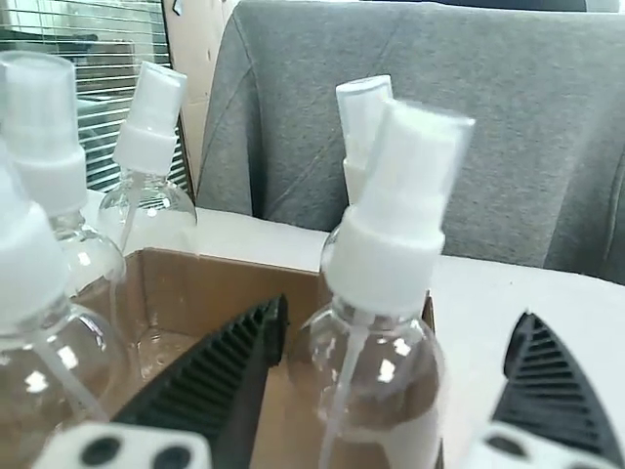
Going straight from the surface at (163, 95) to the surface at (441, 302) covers 225 mm.
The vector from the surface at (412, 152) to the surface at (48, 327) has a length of 90 mm.
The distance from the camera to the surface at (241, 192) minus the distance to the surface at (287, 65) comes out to 68 mm.
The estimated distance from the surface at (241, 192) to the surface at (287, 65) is 139 mm.
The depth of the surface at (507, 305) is 308 mm.
